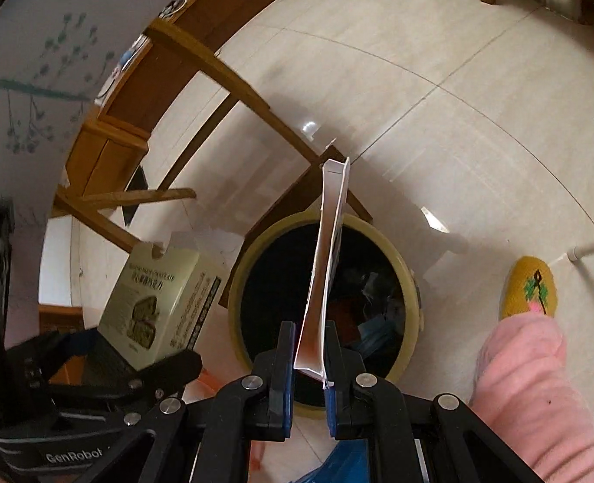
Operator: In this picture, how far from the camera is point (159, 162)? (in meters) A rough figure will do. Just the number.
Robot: 1.31
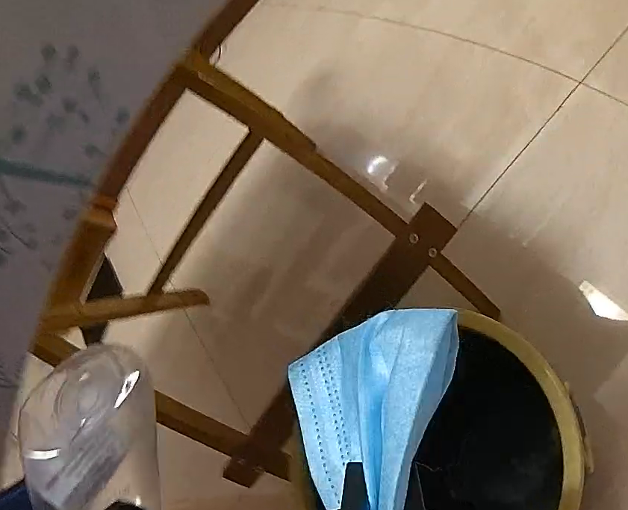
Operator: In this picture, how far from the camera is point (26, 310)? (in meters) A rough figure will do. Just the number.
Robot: 0.18
